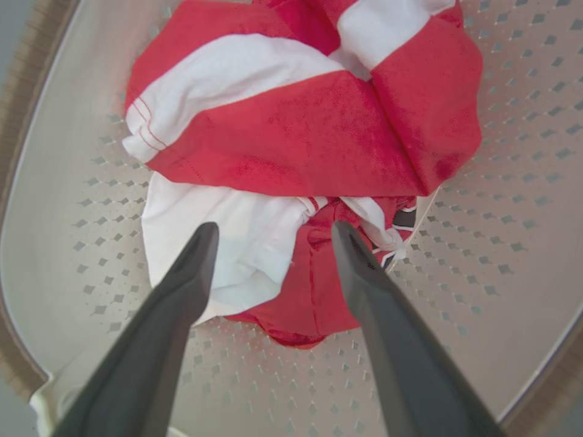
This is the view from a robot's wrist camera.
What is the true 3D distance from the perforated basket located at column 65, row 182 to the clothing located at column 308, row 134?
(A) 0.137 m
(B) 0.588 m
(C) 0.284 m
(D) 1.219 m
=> (A)
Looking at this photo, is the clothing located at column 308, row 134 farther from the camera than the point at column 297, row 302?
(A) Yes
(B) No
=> (B)
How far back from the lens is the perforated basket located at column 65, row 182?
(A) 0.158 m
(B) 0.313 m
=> (A)
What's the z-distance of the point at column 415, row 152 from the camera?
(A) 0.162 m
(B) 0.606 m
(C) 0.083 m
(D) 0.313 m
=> (A)
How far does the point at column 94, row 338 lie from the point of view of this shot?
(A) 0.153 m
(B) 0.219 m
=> (A)
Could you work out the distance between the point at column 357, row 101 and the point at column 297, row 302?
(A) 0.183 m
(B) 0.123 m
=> (B)
